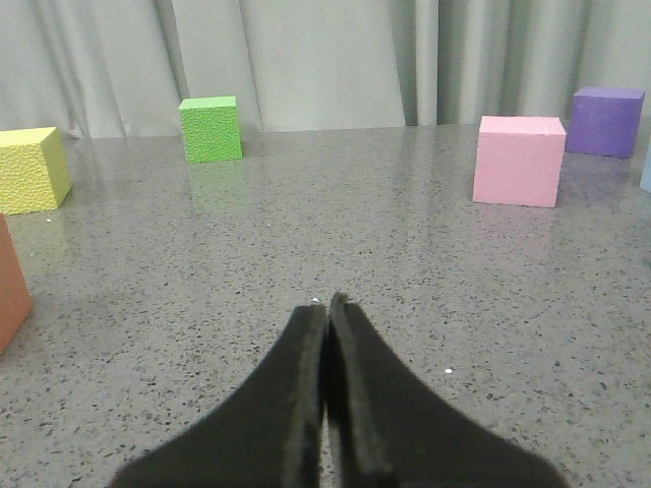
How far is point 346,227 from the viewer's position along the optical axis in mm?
383

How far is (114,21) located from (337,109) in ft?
0.978

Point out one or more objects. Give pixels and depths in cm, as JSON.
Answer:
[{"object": "yellow cube", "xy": [31, 169], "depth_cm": 42.4}]

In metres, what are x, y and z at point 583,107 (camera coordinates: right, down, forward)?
(0.264, -0.117, 0.516)

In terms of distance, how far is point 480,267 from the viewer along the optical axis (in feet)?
1.038

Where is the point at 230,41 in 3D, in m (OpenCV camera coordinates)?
(-0.121, -0.227, 0.631)

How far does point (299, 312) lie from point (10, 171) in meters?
0.405

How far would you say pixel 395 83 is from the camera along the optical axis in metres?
0.664

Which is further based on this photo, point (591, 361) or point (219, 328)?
point (219, 328)

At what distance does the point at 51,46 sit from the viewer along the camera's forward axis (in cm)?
65.6

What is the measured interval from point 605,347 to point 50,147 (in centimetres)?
44.5

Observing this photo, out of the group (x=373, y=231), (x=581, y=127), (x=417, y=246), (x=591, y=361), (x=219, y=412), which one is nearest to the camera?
(x=219, y=412)

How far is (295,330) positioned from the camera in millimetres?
104

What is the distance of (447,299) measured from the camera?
0.936 feet

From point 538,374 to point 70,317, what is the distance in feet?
0.812

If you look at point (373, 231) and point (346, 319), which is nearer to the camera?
point (346, 319)

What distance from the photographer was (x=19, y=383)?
235 mm

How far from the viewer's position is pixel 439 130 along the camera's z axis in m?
0.654
